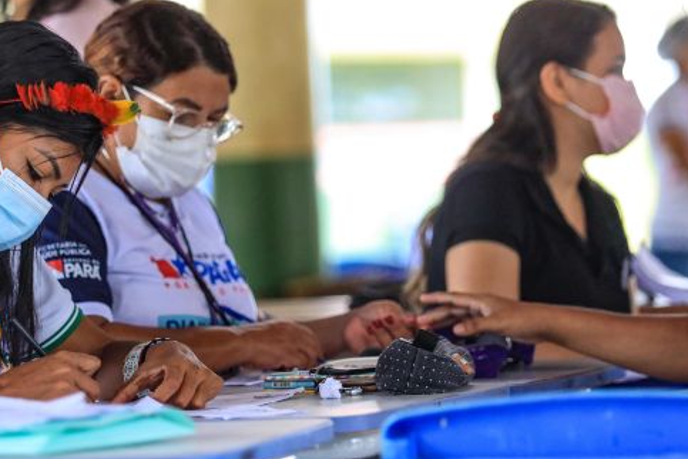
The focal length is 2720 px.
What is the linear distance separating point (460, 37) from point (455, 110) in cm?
143

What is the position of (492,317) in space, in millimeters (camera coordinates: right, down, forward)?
(263, 156, 4832)

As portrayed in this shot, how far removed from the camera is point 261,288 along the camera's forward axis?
51.6 ft

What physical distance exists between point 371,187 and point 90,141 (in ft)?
86.0

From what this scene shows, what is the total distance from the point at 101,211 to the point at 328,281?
843 centimetres

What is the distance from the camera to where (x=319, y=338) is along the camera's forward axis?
209 inches

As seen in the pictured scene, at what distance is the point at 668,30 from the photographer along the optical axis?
36.7ft

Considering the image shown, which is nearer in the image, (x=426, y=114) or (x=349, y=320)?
(x=349, y=320)

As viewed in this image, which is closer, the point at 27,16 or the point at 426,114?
the point at 27,16

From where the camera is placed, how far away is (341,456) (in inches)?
136

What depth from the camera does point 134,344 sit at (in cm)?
453

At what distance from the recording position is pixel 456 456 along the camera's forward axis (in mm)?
2920

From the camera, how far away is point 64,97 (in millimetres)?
4083

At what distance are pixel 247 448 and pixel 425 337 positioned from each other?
5.12 ft

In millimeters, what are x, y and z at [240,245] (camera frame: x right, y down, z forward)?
(-602, 95, 15723)

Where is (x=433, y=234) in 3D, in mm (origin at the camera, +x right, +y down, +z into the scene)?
(202, 11, 6126)

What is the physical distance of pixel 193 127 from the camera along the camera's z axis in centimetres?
551

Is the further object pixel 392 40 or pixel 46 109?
pixel 392 40

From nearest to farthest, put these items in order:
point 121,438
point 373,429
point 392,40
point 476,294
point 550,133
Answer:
point 121,438 < point 373,429 < point 476,294 < point 550,133 < point 392,40

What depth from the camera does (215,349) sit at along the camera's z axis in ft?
15.9

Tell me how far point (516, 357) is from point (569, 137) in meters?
1.14

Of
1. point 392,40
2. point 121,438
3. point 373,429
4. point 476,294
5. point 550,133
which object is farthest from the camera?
point 392,40

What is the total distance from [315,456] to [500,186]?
2.60m
